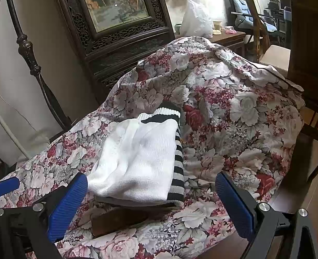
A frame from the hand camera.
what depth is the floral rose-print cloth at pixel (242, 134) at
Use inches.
In this image, the depth of the floral rose-print cloth at pixel (242, 134) is roughly 13.8 inches.
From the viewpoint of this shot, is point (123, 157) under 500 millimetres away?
Yes.
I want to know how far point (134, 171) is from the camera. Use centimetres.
Point (134, 171) appears at a camera distance of 25.4 centimetres.
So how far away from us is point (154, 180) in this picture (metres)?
Point (154, 180) is at a depth of 0.243 metres.
